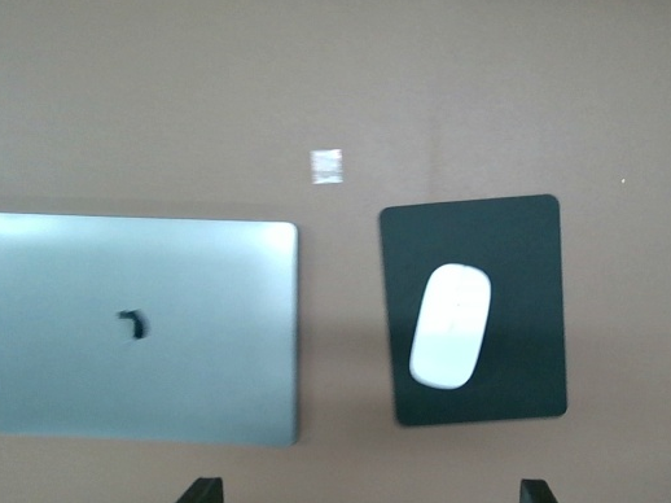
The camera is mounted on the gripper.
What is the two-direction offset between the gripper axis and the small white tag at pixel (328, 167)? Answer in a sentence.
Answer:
The offset is 2.3 in left and 6.2 in up.
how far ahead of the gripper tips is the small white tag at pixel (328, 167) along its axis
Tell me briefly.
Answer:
Estimated 11.9 in.
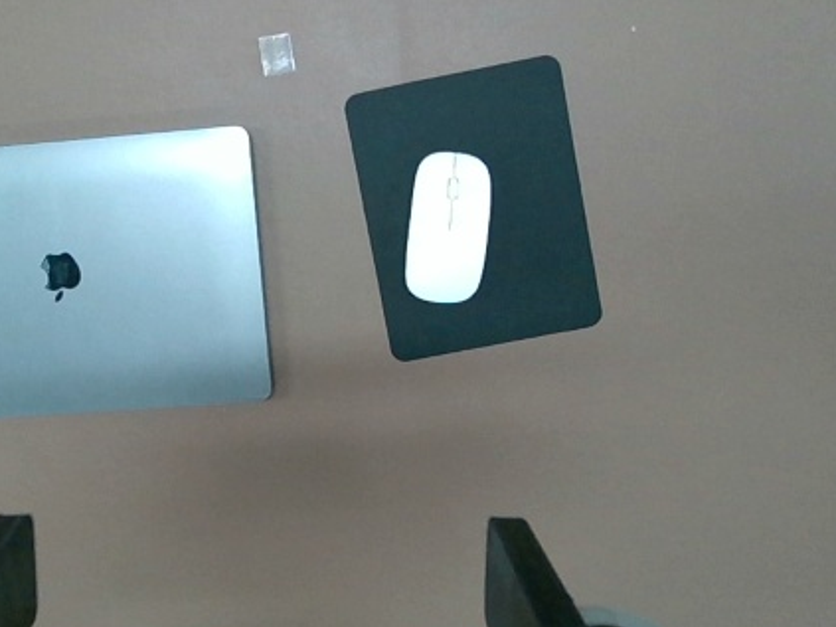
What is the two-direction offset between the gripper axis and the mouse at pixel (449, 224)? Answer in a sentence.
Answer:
The offset is 4.5 in right and 1.6 in up.
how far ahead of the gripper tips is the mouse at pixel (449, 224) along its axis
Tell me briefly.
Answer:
Estimated 16.7 in.
